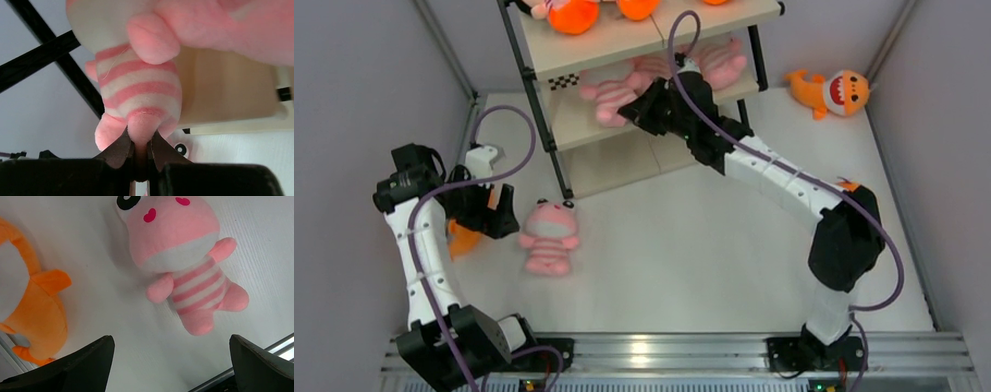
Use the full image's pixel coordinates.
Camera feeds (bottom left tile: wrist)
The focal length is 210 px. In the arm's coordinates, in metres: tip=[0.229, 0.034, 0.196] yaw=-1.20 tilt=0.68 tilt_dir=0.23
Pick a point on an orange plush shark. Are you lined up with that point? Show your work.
Orange plush shark: pixel (30, 308)
Spot straight below the gripper: (159, 301)
Offset right in the image ~ -0.150 m
Offset up in the image ~ 0.008 m (measured parallel to the ground, though from here the point appears below the landing spot)
Image right, in the arm's axes = (cos(yaw), sin(yaw)) = (cos(-1.20), sin(-1.20)) = (0.362, -0.932)
Image up, in the arm's axes = (-sin(yaw), cos(yaw)) = (0.932, 0.362)
Move = offset right * image right + offset up * image up = -0.150 * (0.362, -0.932) + 0.008 * (0.932, 0.362) = (-0.047, 0.143) m
Target = tip + move = (0.229, 0.034) + (-0.047, 0.143) = (0.182, 0.177) m
Distance to move = sqrt((-0.047)**2 + 0.143**2) = 0.151 m
Lined up (within 0.02 m)? 0.151 >= 0.02, so no
